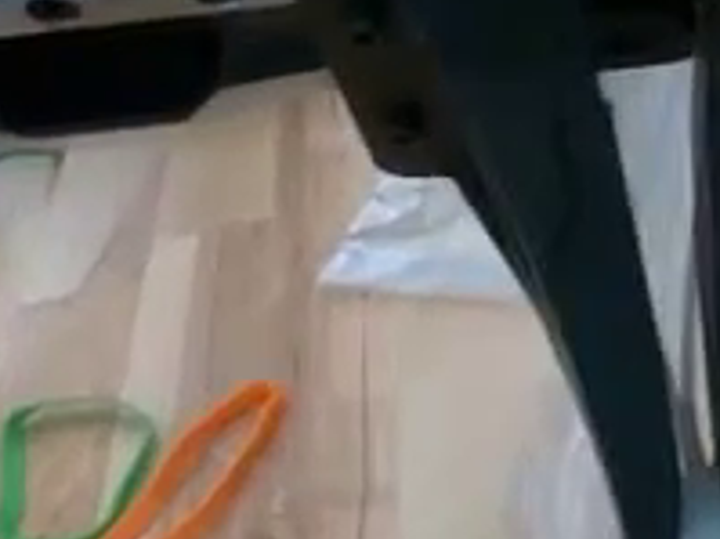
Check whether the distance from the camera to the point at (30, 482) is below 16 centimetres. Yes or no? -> no
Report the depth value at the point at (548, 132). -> 12.5 centimetres
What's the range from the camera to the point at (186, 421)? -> 37.5 centimetres
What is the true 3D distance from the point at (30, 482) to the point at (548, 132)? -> 28.6 centimetres
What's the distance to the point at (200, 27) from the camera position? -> 18.1 centimetres
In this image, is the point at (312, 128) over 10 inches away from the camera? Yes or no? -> yes
